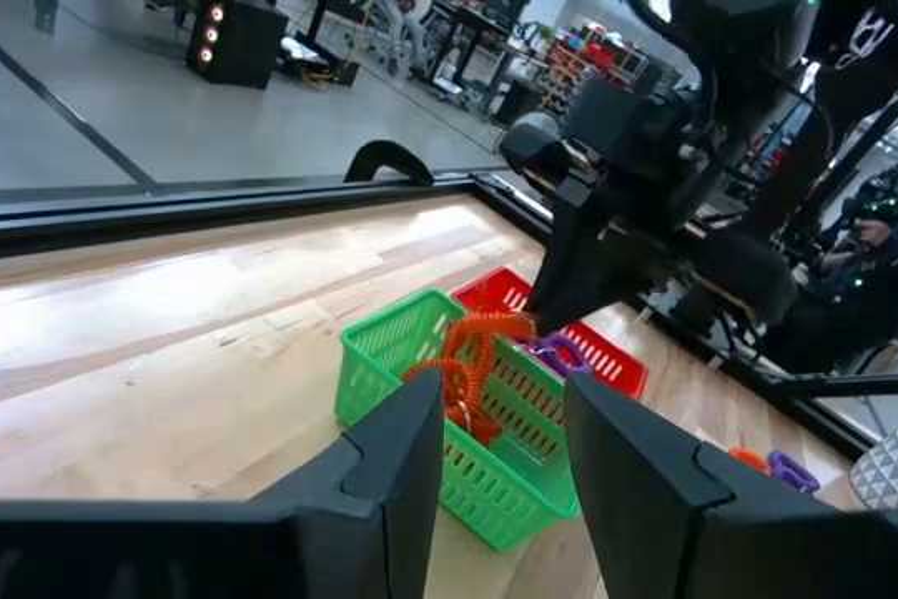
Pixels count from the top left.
Q: Am I, at my fingertips, closer than 500 millimetres to the purple spring keychain at (567, 346)?
A: yes
Q: Q: how far are the fingertips from the green basket at (508, 493)? (Unit: mm)
A: 172 millimetres
Q: Tell me if the tool tip is pointed at the orange spring keychain at (479, 325) with no more than 30 millimetres of miss.
A: no
Q: At what distance from the camera does the orange spring keychain at (479, 325) appear? (Unit: mm)
A: 319 millimetres
Q: What distance lies between the red basket at (498, 293) and the tips of the gripper? (Unit: mm)
A: 349 millimetres
